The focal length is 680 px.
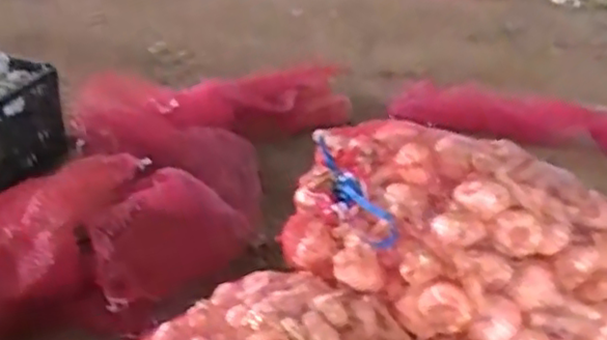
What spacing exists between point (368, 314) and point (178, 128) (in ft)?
2.829

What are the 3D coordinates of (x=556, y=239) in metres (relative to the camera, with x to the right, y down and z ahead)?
(0.285, 0.081, 0.797)

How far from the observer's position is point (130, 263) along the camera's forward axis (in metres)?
1.147

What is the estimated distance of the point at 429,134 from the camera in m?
0.915

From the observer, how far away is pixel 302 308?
727 mm

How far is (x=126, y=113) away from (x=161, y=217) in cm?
44.9

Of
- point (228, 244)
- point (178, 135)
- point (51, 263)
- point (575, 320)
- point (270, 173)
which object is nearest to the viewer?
point (575, 320)

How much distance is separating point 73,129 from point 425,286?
3.216 ft

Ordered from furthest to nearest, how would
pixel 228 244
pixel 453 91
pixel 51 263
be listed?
pixel 453 91 > pixel 228 244 > pixel 51 263

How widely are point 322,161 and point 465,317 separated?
0.942ft

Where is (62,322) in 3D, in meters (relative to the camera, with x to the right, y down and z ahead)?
(-0.384, 0.244, 1.035)

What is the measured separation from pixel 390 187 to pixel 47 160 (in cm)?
83.3

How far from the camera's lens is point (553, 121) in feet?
6.112

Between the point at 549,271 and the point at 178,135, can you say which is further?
the point at 178,135

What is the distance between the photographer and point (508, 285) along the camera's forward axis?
78.7 centimetres

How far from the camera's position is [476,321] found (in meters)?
0.774

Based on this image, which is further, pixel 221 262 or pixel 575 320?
pixel 221 262

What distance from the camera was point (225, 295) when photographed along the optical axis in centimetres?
84.7

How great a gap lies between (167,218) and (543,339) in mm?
618

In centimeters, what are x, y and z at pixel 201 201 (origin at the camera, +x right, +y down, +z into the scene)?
(-17.4, 5.4, 114.2)

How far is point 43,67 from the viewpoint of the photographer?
130.9 cm

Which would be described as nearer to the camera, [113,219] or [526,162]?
[526,162]

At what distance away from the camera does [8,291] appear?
99.1cm
